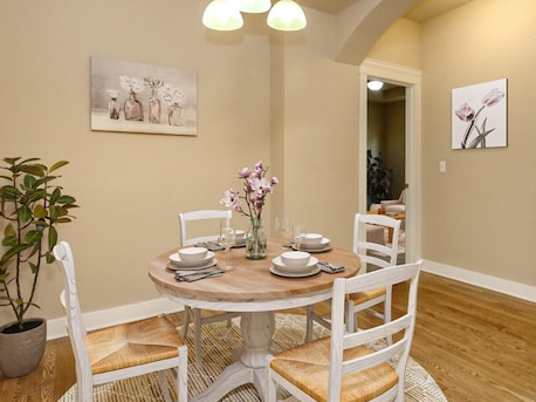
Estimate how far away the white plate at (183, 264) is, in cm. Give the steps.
Edge pixels: (168, 261), (216, 259)
True size ≈ 22.4 cm
Size in the image = √((216 − 168)² + (261 − 259)²) = 48 px
Focal length ≈ 380 px
Depth = focal length × true size / size in the image = 380 × 22.4 / 48 = 177.3 cm
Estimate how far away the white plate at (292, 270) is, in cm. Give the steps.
Edge pixels: (270, 267), (318, 267)
True size ≈ 21.1 cm
Size in the image = 318 − 270 = 48 px
Depth = focal length × true size / size in the image = 380 × 21.1 / 48 = 167.0 cm
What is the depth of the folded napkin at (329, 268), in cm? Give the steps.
Edge pixels: (318, 263), (344, 270)
True size ≈ 12.6 cm
Size in the image = √((344 − 318)² + (270 − 263)²) = 27 px
Depth = focal length × true size / size in the image = 380 × 12.6 / 27 = 177.3 cm
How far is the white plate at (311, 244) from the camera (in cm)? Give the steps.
Edge pixels: (291, 244), (330, 244)
True size ≈ 22.0 cm
Size in the image = 330 − 291 = 39 px
Depth = focal length × true size / size in the image = 380 × 22.0 / 39 = 214.4 cm
